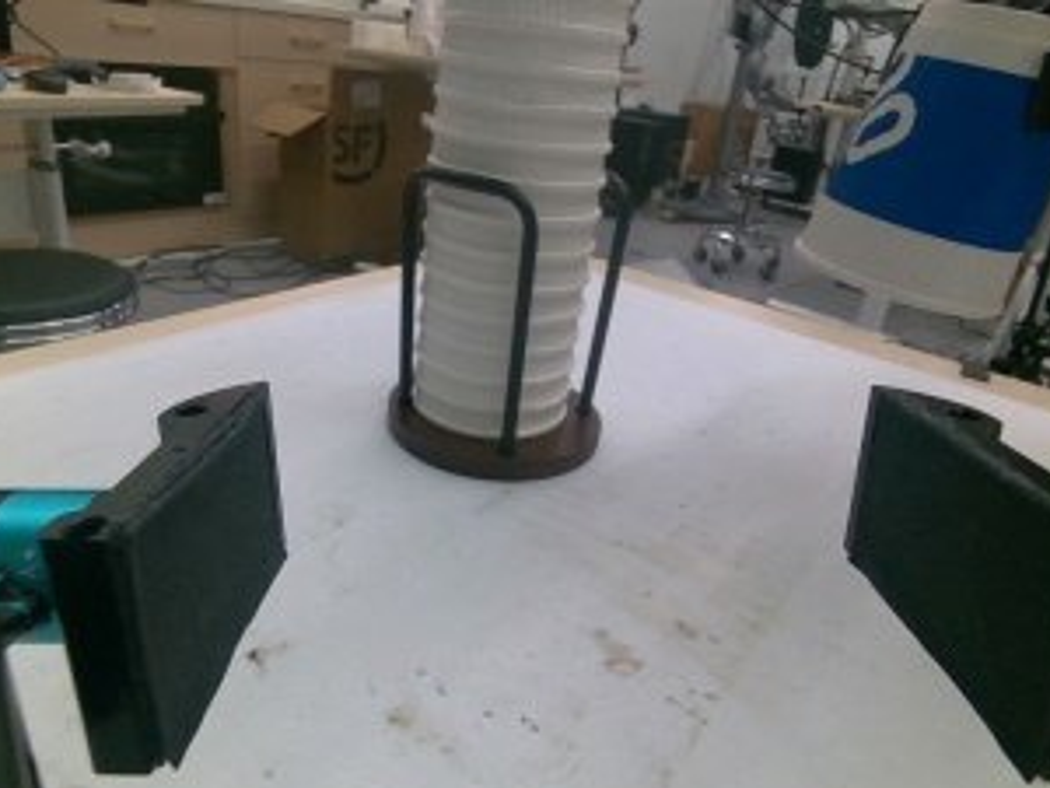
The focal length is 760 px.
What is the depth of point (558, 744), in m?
0.219
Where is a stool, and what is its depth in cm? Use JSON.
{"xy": [5, 295], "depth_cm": 104.0}
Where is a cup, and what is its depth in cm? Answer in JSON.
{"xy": [925, 215], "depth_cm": 25.3}
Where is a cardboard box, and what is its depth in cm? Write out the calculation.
Position in the image: (355, 145)
Endpoints: (344, 68), (344, 257)
Span in the image = 257 - 68 = 189 px
Real span: about 60.6 cm
Distance from the camera = focal length * real span / span in the image = 760 * 60.6 / 189 = 243.7 cm
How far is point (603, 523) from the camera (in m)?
0.323
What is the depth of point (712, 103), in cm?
418.8
